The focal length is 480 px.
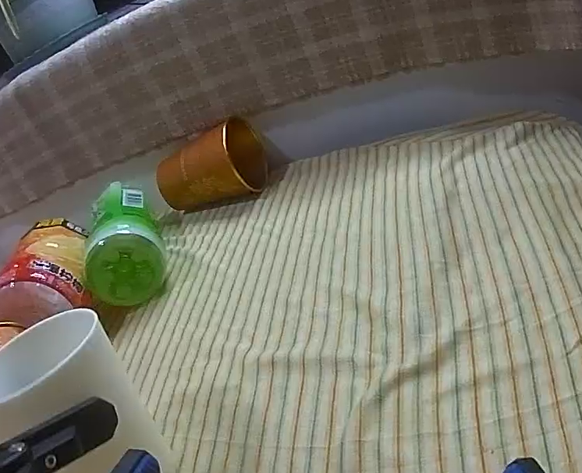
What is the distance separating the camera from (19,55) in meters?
0.50

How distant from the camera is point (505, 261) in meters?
0.27

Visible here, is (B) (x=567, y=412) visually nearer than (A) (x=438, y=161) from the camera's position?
Yes

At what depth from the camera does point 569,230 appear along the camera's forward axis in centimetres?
27.0

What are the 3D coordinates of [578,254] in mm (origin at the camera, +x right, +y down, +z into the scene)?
(172, 5, 253)

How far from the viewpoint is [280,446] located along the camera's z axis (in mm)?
224

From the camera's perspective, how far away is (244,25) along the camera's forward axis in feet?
1.26

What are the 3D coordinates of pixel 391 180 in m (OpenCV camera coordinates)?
(0.077, -0.045, 0.370)

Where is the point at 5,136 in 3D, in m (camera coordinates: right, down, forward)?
(-0.311, -0.123, 0.456)

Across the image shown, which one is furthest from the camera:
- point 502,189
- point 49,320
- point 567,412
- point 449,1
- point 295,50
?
point 295,50

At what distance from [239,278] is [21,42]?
1.403ft

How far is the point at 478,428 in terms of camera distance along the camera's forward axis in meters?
0.19

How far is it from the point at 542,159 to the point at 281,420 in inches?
10.56

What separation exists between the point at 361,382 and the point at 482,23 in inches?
12.36

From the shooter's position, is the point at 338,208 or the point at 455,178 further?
the point at 338,208

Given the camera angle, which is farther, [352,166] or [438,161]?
[352,166]

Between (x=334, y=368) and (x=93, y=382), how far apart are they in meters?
0.13

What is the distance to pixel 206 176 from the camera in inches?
16.34

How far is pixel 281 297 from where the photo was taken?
12.40 inches

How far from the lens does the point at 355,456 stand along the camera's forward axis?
0.20m

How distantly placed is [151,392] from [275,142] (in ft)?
0.86

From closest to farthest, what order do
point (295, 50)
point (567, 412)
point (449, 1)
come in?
point (567, 412) < point (449, 1) < point (295, 50)

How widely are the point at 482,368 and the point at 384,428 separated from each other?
0.186ft
